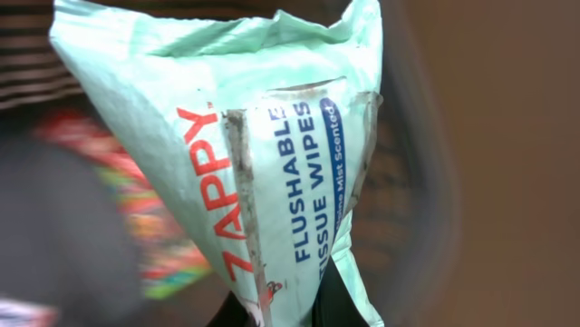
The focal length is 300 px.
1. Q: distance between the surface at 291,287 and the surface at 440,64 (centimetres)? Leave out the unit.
46.9
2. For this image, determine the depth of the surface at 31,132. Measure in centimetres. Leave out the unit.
28.1
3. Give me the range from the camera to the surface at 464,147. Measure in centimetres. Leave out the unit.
45.6
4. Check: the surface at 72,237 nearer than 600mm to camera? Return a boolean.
true
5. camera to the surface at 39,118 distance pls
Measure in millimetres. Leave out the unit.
286
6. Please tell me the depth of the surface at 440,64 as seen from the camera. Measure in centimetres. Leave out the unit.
43.7
